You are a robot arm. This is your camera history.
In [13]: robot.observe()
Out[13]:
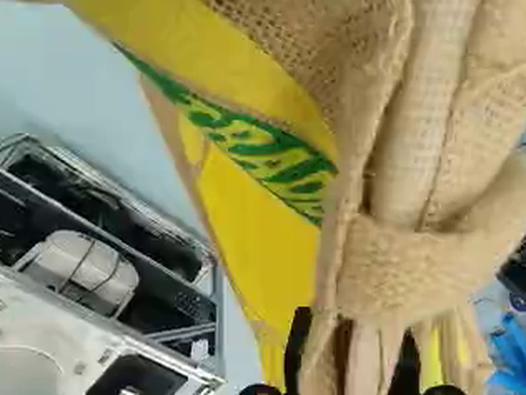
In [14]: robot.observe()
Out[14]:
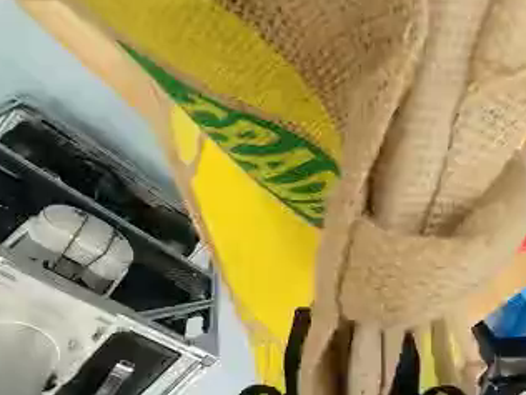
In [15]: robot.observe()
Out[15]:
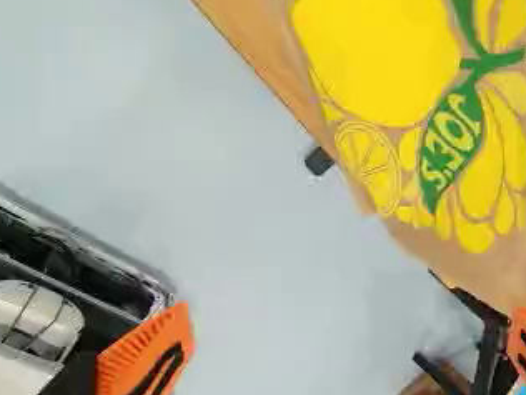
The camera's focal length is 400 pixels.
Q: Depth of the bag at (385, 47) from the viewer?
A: 37.3 centimeters
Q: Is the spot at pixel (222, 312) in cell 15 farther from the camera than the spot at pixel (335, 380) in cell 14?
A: yes
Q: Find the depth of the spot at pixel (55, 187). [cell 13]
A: 97.3 centimeters
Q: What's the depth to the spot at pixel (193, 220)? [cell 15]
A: 122.1 centimeters
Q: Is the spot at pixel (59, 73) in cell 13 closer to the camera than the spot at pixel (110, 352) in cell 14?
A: no
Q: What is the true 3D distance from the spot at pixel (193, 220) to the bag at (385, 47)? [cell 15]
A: 92.6 centimeters
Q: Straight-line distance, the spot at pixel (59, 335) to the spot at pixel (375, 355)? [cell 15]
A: 115.5 centimeters
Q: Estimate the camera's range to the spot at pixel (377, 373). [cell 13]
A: 11.2 centimeters
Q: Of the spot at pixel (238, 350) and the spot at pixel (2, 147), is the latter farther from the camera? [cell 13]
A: no
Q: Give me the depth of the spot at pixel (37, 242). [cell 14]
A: 75.8 centimeters
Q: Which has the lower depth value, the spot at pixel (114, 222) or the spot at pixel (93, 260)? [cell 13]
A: the spot at pixel (93, 260)
